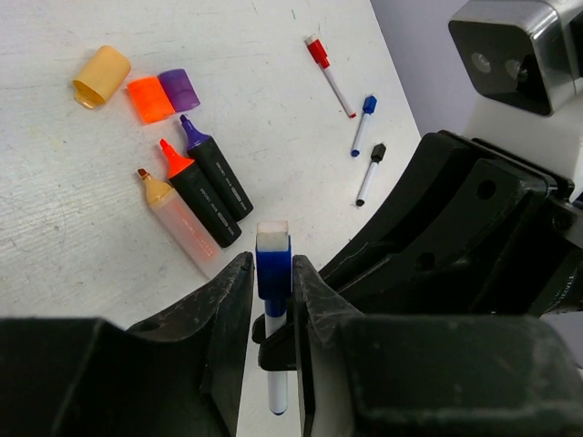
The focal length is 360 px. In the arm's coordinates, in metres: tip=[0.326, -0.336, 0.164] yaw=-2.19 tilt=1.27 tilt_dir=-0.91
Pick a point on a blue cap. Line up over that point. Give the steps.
Blue cap: at (274, 250)
Spot straight below the gripper: (136, 286)
Offset right in the image: about -0.014 m (measured parallel to the ground, though from here the point appears right of the landing spot)
Offset up in the image: about 0.000 m
Image right, in the arm's axes = (cos(yaw), sin(yaw)) = (cos(-2.19), sin(-2.19)) = (-0.580, -0.814)
Image up, in the arm's axes = (-sin(yaw), cos(yaw)) = (0.814, -0.580)
Move = offset right * image right + offset up * image up = -0.014 * (-0.580, -0.814) + 0.000 * (0.814, -0.580) = (0.008, 0.011) m
Goal = tip + move = (0.326, -0.336) + (0.008, 0.011) = (0.334, -0.325) m
Length of the move = sqrt(0.008^2 + 0.011^2) = 0.014 m
Lined up to begin with (within 0.02 m)? 0.014 < 0.02, so yes
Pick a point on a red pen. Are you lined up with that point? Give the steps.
Red pen: at (328, 74)
Spot straight below the gripper: (136, 286)
Offset right in the image: about 0.201 m
Offset up in the image: about 0.273 m
Image right, in the arm's axes = (cos(yaw), sin(yaw)) = (cos(-2.19), sin(-2.19)) = (-0.580, -0.814)
Image up, in the arm's axes = (-sin(yaw), cos(yaw)) = (0.814, -0.580)
Move = offset right * image right + offset up * image up = 0.201 * (-0.580, -0.814) + 0.273 * (0.814, -0.580) = (0.106, -0.322) m
Goal = tip + move = (0.326, -0.336) + (0.106, -0.322) = (0.432, -0.658) m
Length of the move = sqrt(0.106^2 + (-0.322)^2) = 0.339 m
Lined up (within 0.02 m)? 0.339 >= 0.02, so no
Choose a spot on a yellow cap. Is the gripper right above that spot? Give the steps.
Yellow cap: at (101, 76)
Spot straight below the gripper: (136, 286)
Offset right in the image: about -0.048 m
Offset up in the image: about 0.138 m
Image right, in the arm's axes = (cos(yaw), sin(yaw)) = (cos(-2.19), sin(-2.19)) = (-0.580, -0.814)
Image up, in the arm's axes = (-sin(yaw), cos(yaw)) = (0.814, -0.580)
Move = offset right * image right + offset up * image up = -0.048 * (-0.580, -0.814) + 0.138 * (0.814, -0.580) = (0.140, -0.041) m
Goal = tip + move = (0.326, -0.336) + (0.140, -0.041) = (0.466, -0.377) m
Length of the move = sqrt(0.140^2 + (-0.041)^2) = 0.146 m
Lined up (within 0.02 m)? 0.146 >= 0.02, so no
